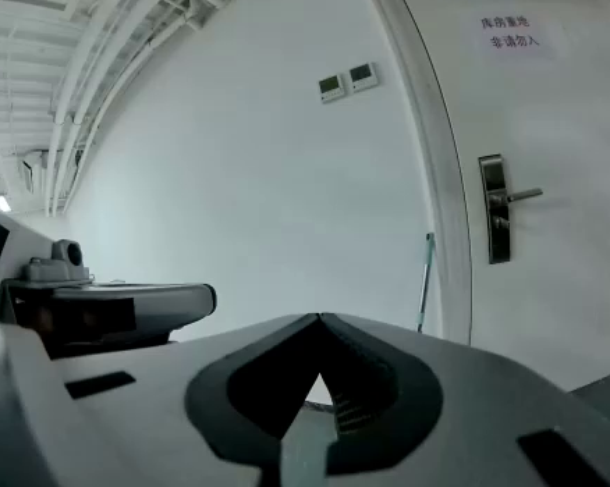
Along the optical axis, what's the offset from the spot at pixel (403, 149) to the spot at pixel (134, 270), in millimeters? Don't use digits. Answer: one thousand twenty-nine millimetres
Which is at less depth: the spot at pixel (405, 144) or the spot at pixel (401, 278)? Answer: the spot at pixel (405, 144)
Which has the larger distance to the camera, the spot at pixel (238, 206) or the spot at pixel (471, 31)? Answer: the spot at pixel (238, 206)
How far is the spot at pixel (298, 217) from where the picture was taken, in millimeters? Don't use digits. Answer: seven hundred seventy-eight millimetres
